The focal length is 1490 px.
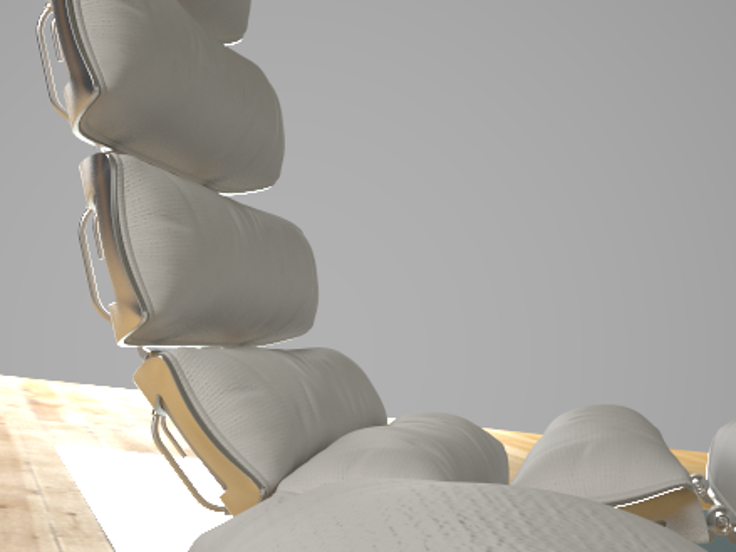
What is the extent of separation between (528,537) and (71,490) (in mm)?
2940

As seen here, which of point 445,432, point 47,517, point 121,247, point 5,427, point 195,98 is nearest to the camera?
point 121,247

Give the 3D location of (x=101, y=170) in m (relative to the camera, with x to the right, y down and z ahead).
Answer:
(-0.18, -0.07, 1.01)

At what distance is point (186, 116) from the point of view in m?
1.18

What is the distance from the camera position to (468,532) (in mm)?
228

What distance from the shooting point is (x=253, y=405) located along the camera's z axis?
1011mm

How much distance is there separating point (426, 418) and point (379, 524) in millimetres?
1089

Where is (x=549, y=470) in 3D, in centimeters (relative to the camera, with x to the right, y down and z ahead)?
(12, 13, 97)

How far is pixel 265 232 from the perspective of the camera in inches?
50.7

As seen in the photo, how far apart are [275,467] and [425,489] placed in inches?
29.3

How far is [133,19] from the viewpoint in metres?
1.04

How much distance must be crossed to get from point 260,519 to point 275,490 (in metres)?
0.69

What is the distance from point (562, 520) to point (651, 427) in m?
1.08

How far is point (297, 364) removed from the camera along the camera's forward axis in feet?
3.87

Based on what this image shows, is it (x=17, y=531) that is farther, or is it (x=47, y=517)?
(x=47, y=517)

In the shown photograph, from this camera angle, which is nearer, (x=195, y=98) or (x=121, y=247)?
(x=121, y=247)

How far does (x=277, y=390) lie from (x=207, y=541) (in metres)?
0.70

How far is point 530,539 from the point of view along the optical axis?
0.75ft

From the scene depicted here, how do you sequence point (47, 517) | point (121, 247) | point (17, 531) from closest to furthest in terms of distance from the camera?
1. point (121, 247)
2. point (17, 531)
3. point (47, 517)

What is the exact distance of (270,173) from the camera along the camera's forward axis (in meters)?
1.51

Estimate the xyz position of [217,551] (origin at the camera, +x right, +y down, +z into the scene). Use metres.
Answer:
(-0.03, 0.06, 0.34)

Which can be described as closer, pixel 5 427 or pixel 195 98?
pixel 195 98

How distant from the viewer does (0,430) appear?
4097 mm
